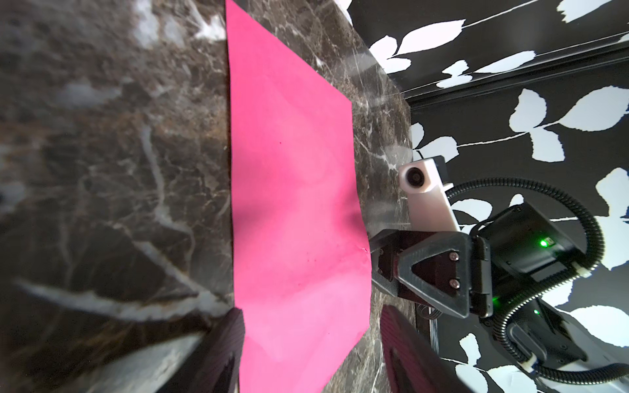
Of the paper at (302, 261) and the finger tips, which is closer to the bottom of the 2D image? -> The finger tips
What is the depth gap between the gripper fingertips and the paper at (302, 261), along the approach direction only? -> Around 4.3 cm
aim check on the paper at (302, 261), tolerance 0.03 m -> Yep
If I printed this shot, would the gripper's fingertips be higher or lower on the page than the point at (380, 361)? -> Higher
